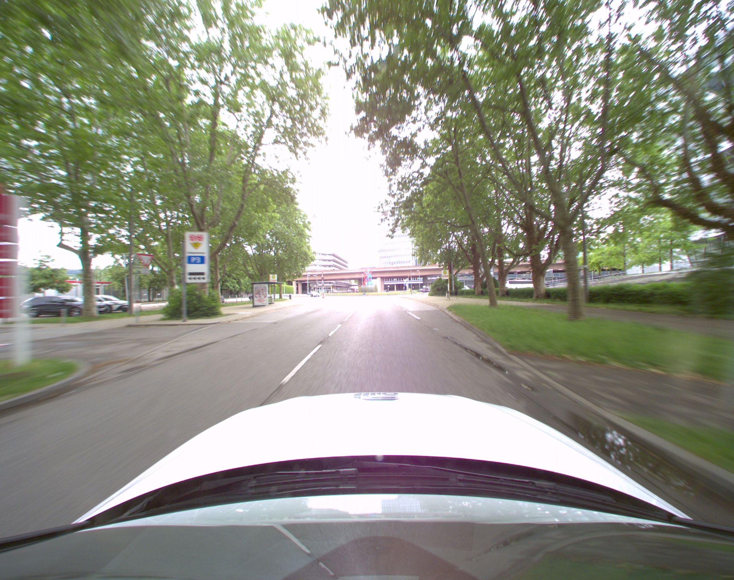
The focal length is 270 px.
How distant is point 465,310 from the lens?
13596 millimetres

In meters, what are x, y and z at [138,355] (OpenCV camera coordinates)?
(-6.23, 1.77, 7.31)

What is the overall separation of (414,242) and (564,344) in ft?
169

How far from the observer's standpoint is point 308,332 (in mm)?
10149

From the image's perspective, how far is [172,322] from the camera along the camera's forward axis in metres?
14.5

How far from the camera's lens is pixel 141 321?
15967mm

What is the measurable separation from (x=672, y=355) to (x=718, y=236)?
12.2 metres

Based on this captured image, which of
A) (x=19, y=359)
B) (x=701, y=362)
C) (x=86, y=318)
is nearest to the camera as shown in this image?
(x=701, y=362)

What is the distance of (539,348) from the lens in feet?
20.4

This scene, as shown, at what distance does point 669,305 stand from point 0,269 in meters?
24.3

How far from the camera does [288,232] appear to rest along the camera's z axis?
4228 cm

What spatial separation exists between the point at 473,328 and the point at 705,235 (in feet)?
34.9

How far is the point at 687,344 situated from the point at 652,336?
0.73 meters

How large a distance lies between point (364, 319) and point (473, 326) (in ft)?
20.4

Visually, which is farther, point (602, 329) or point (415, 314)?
point (415, 314)

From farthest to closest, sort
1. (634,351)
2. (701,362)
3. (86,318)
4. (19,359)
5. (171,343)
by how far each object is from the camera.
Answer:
(86,318) > (171,343) > (19,359) > (634,351) > (701,362)

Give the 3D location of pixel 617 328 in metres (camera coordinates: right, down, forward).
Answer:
(7.11, 1.16, 7.95)

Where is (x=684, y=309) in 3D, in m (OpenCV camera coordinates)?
(13.96, 0.93, 12.26)

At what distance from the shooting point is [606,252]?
41196 millimetres

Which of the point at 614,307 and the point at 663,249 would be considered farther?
the point at 663,249

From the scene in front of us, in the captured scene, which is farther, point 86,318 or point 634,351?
point 86,318

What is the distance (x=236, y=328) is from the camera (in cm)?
1284

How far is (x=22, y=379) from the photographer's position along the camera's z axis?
4.89 m
